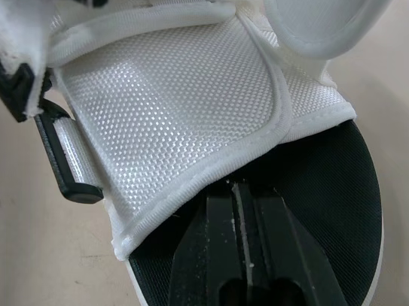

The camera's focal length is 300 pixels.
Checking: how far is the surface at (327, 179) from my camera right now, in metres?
About 0.100 metres.
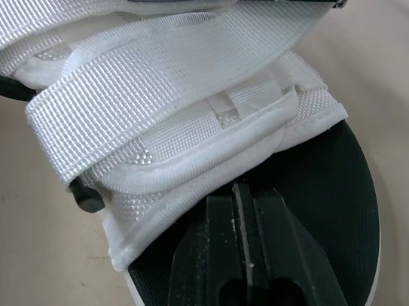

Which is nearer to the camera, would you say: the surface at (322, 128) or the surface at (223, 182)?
The surface at (223, 182).
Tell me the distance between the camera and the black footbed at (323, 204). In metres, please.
About 0.099 metres.
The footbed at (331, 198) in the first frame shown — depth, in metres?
About 0.096 metres.
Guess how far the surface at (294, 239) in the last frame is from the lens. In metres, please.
About 0.063 metres.
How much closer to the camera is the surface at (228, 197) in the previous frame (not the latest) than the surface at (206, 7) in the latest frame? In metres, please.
0.024 metres.
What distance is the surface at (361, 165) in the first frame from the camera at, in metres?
About 0.104 metres.
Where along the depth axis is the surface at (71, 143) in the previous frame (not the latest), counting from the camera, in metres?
About 0.087 metres.
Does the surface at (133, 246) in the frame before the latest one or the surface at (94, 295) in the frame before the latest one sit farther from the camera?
The surface at (94, 295) in the frame before the latest one.
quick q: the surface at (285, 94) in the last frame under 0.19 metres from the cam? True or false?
True.
